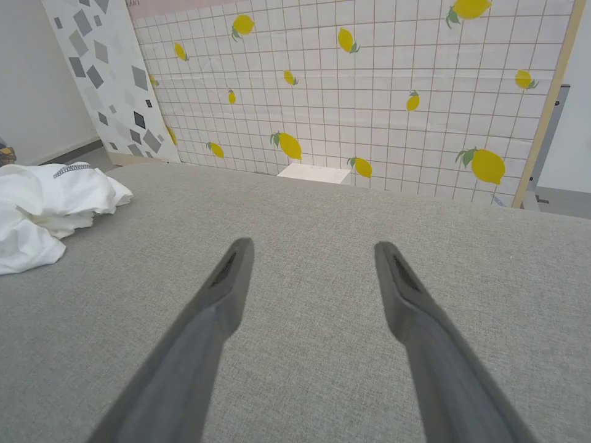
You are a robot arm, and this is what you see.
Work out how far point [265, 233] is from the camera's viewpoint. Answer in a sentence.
Along the camera's viewing axis, point [265, 233] is 334 millimetres out.

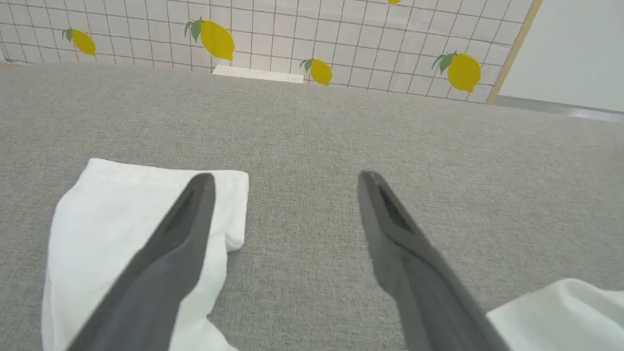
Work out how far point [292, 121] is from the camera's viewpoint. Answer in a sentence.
Along the camera's viewing axis, point [292, 121] is 316 millimetres out.

